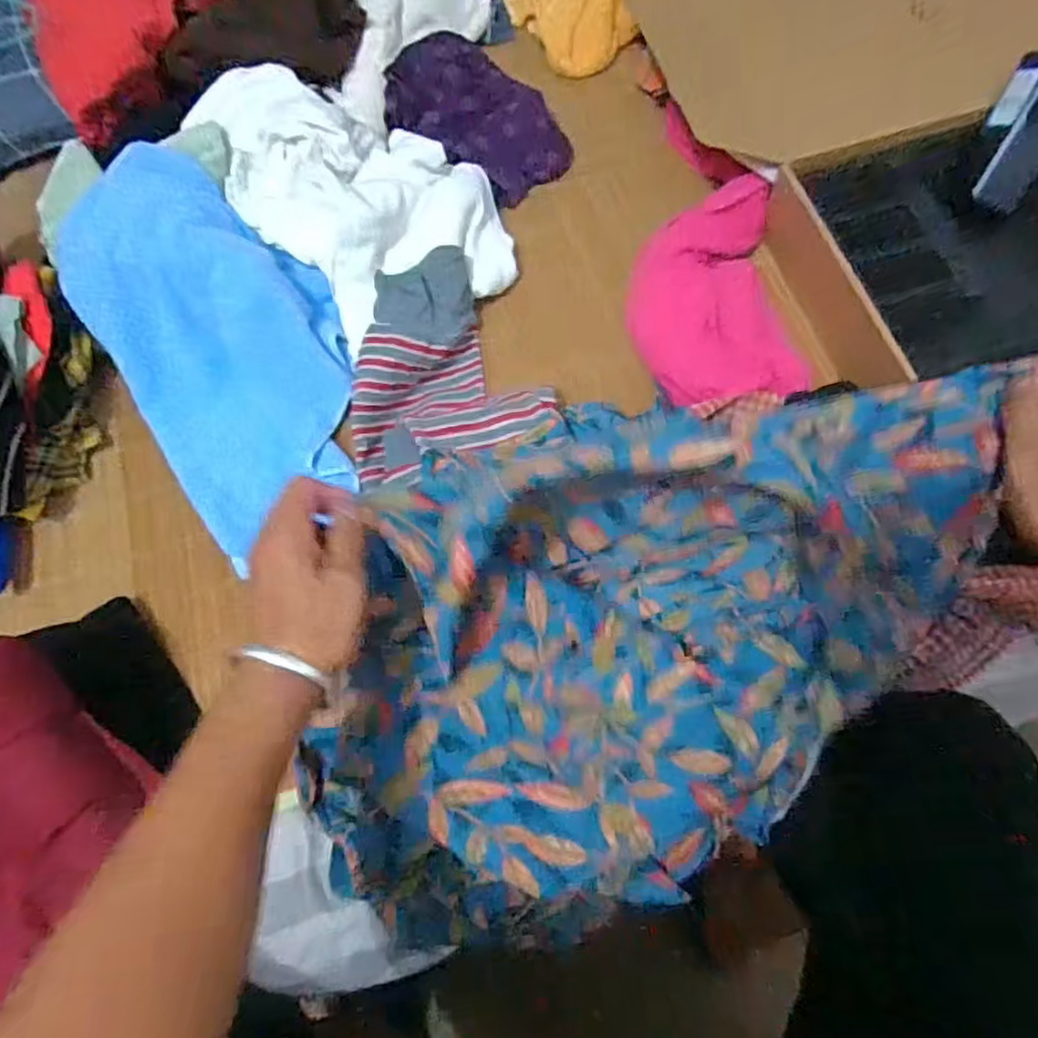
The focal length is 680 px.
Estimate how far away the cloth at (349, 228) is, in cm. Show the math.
Endpoints: (181, 124), (516, 277)
Physical size ≈ 37.9 cm
Size in pixels = √((516 - 181)² + (277 - 124)²) = 368 px
Depth = focal length · physical size / size in pixels = 680 · 37.9 / 368 = 70.0 cm
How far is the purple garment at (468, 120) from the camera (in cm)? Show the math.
Endpoints: (395, 60), (562, 177)
Physical size ≈ 22.4 cm
Size in pixels = √((562 - 395)² + (177 - 60)²) = 204 px
Depth = focal length · physical size / size in pixels = 680 · 22.4 / 204 = 74.7 cm
